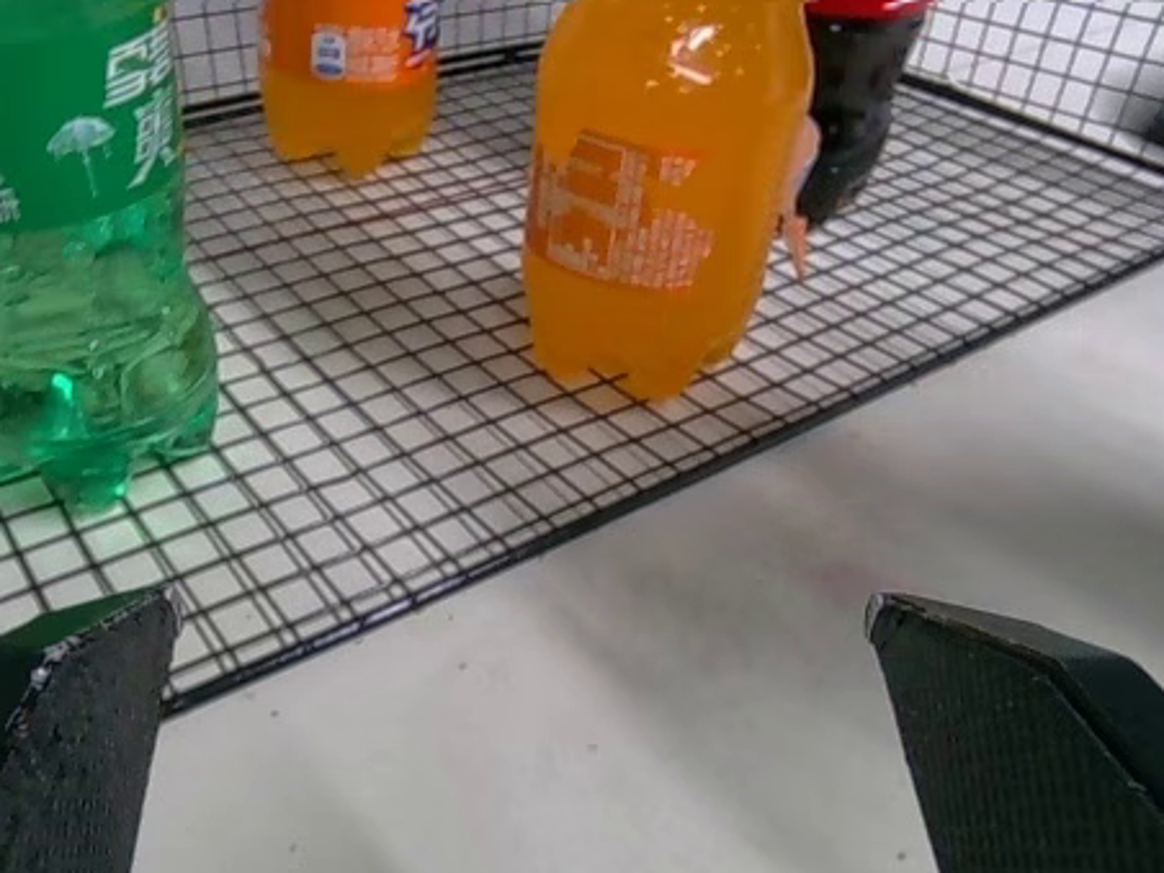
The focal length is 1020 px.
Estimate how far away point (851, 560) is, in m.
0.219
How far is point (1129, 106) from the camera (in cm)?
42.7
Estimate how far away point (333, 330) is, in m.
0.285
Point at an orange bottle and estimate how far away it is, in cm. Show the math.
Location: (675, 68)
Edge pixels: (537, 134), (790, 167)
Apparent span = sqrt((790 - 537)**2 + (167 - 134)**2) = 255 px
Real span ~ 5.8 cm
Distance from the camera = focal length * real span / apparent span = 1020 * 5.8 / 255 = 23.2 cm
